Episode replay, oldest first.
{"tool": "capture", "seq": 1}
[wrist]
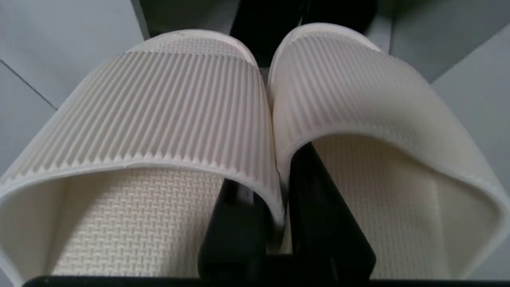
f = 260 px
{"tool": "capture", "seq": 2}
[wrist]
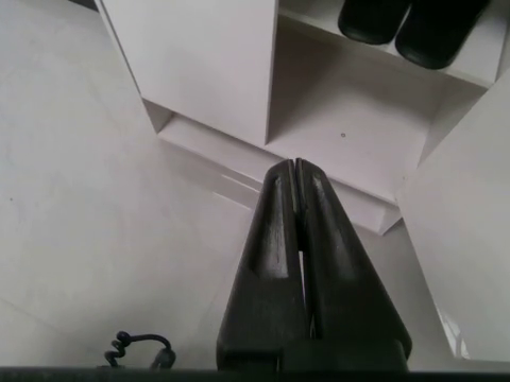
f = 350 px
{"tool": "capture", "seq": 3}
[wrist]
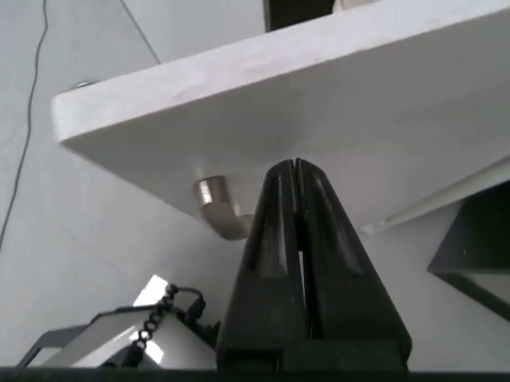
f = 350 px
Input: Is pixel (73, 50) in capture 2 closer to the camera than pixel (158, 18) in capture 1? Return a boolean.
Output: false
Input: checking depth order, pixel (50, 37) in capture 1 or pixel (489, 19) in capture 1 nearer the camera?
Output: pixel (489, 19) in capture 1
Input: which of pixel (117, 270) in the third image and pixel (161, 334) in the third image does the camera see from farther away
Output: pixel (117, 270) in the third image
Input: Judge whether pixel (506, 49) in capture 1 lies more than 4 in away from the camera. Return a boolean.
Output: true
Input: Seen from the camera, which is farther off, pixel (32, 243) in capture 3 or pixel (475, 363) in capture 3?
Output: pixel (32, 243) in capture 3
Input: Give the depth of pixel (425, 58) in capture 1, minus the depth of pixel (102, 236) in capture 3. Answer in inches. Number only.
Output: -25
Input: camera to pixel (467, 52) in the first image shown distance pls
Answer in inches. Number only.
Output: 11
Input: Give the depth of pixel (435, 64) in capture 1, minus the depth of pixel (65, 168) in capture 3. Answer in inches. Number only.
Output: -27
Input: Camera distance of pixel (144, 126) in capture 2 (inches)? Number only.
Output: 34
